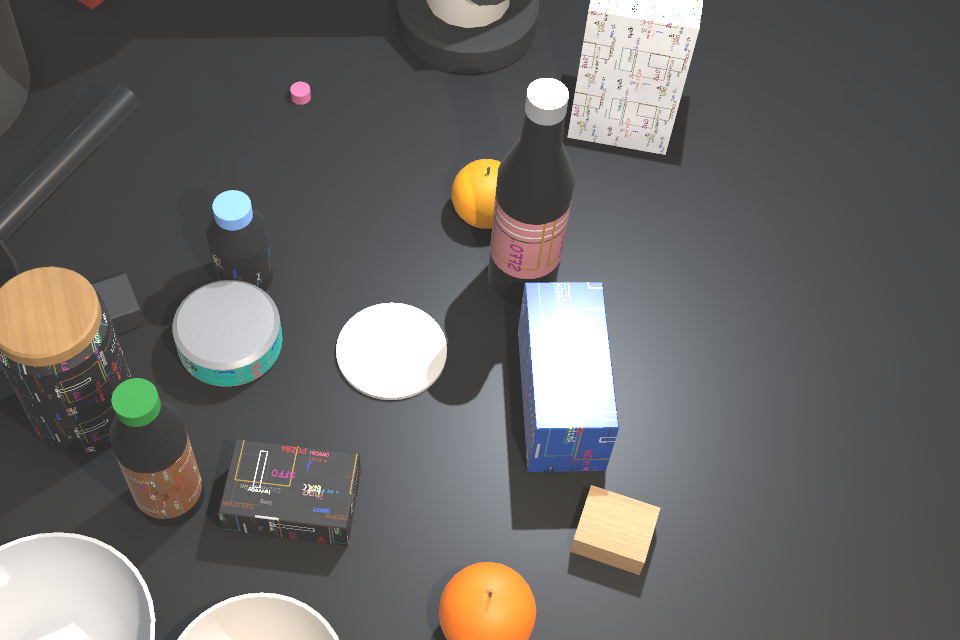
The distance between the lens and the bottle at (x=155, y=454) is 34.4 inches.
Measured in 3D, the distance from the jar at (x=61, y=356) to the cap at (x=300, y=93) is 16.0 inches.
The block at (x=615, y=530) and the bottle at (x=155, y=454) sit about 13.4 inches from each other.
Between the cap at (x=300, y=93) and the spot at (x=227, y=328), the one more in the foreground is the spot at (x=227, y=328).
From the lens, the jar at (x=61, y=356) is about 34.7 inches away.
